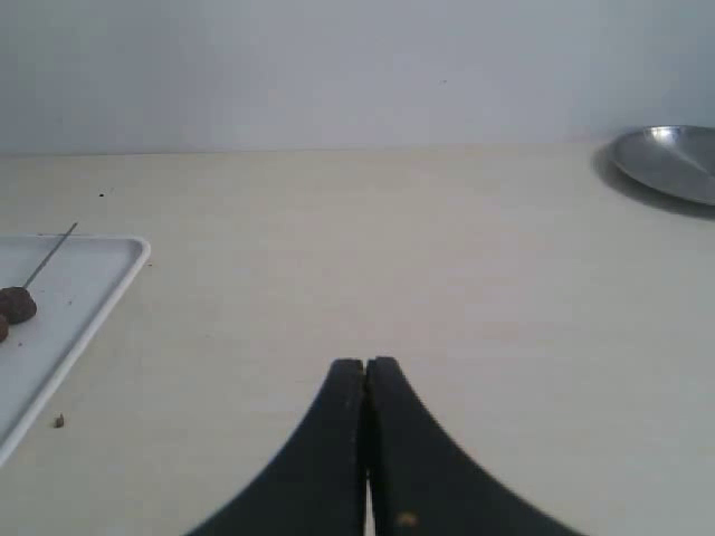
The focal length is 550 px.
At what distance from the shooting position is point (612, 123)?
25.47 inches

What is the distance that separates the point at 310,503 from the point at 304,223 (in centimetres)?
46.6

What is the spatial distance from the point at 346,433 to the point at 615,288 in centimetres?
40.3

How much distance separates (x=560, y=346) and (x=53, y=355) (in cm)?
35.2

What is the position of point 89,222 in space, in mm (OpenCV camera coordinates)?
(-256, -23, 534)

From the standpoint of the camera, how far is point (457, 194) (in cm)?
56.9

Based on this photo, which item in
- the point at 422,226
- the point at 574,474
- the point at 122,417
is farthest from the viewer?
the point at 422,226

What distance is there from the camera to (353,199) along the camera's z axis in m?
0.566

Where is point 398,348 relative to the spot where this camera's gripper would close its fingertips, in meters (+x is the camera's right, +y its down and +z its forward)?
(0.028, 0.037, 0.263)

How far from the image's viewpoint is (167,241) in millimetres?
507

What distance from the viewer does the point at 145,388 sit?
0.360 metres

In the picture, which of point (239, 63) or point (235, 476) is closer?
point (235, 476)

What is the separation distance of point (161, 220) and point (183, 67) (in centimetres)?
18.5

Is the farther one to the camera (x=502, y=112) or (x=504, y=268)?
(x=502, y=112)

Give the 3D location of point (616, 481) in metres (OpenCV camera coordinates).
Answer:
(0.139, 0.126, 0.298)

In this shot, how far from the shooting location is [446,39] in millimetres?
588

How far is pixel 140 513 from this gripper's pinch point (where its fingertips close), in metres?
0.229

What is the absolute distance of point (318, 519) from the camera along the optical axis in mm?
64

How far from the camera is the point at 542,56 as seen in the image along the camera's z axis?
1.963 ft

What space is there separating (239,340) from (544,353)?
0.698ft

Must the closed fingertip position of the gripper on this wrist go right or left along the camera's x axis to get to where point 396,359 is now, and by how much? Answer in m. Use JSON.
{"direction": "right", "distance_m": 0.026}

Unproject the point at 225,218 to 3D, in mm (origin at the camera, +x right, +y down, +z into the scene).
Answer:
(-128, -28, 539)

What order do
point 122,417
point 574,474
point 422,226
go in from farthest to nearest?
point 422,226, point 122,417, point 574,474

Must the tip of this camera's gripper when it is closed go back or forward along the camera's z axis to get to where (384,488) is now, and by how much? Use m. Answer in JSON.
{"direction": "back", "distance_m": 0.045}

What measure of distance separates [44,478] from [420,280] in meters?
0.284

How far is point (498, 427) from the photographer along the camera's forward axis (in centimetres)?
32.7
